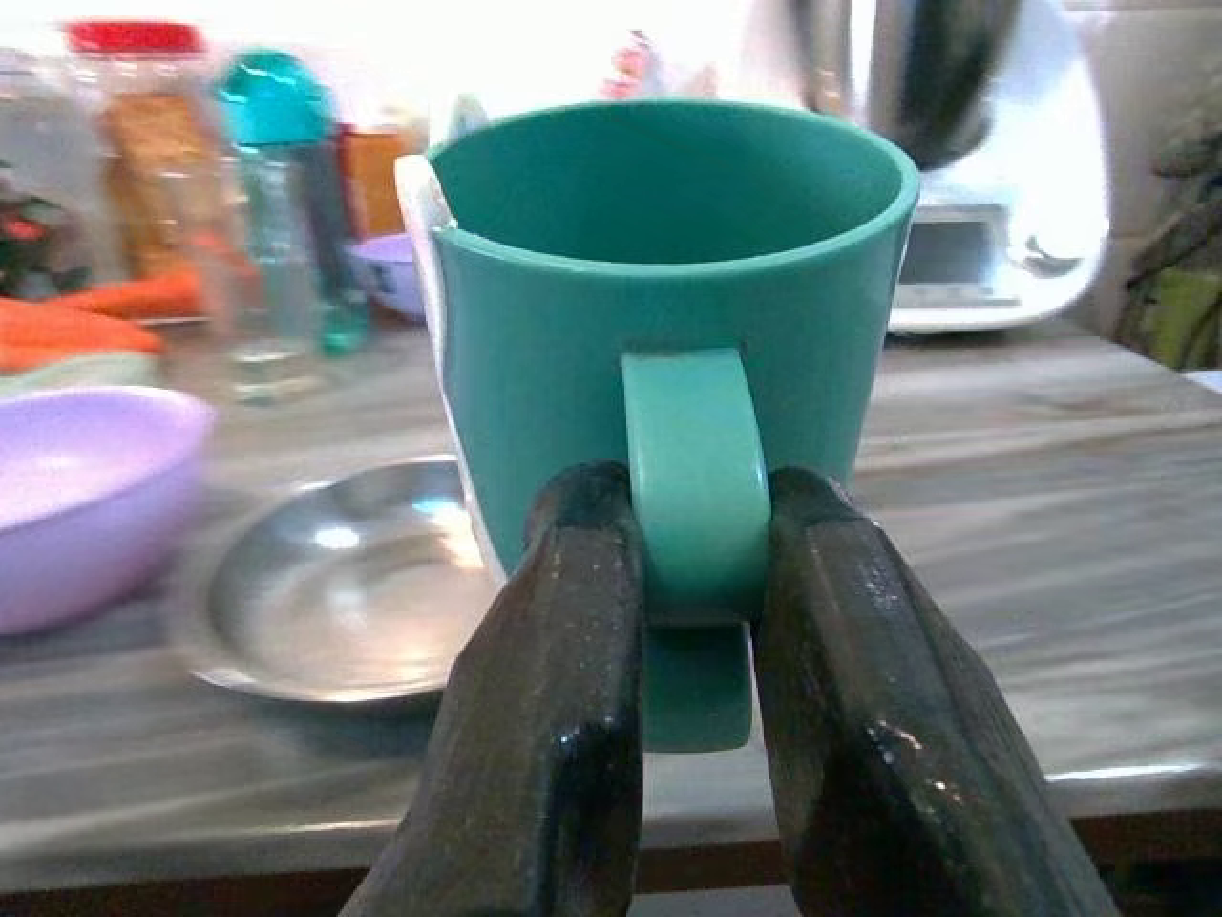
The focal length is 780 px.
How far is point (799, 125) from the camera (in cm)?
14.3
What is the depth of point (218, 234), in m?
0.48
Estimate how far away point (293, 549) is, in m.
0.32
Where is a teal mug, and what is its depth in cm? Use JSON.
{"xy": [659, 276], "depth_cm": 9.0}
